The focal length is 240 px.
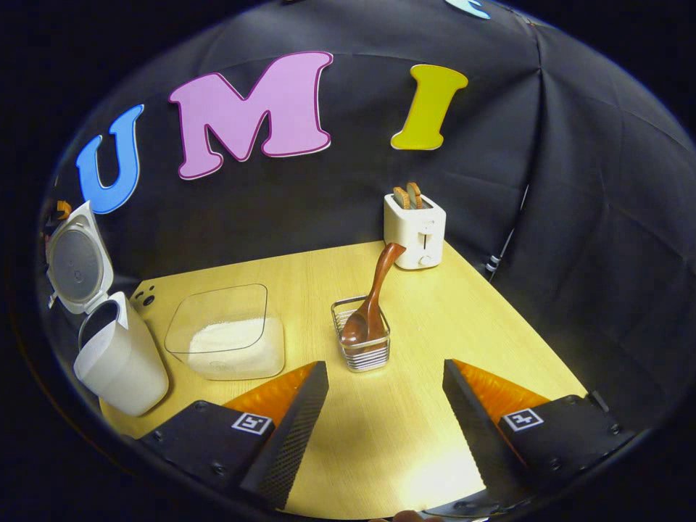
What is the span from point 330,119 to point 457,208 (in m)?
0.50

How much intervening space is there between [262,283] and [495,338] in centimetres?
57.7

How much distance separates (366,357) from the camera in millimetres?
326

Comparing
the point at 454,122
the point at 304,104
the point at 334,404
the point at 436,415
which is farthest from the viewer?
the point at 454,122

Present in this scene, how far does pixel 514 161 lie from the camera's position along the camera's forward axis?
543 millimetres

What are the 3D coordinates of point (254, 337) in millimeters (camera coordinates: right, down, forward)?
(-185, 165, 405)

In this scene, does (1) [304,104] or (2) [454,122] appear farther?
(2) [454,122]

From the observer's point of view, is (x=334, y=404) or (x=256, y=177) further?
(x=256, y=177)

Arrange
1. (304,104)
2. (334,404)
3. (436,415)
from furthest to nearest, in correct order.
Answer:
(304,104) > (334,404) > (436,415)

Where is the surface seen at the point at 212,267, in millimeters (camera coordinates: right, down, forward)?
(-446, 21, 667)

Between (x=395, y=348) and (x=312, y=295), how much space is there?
0.799ft

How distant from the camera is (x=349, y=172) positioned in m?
0.56

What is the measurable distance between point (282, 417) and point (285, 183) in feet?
1.82

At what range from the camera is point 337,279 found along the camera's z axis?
587mm

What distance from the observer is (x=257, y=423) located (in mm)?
66

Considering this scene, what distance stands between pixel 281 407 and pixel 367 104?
0.58 m

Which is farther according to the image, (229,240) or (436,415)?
(229,240)

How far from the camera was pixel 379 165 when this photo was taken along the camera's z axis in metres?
0.56

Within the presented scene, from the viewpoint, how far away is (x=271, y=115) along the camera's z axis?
0.38m

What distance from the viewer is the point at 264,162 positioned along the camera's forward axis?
47.2cm

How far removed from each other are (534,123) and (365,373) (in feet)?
3.04

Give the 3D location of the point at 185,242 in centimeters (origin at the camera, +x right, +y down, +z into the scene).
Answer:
(-48.8, -6.5, 56.7)

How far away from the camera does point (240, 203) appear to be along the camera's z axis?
1.769 feet
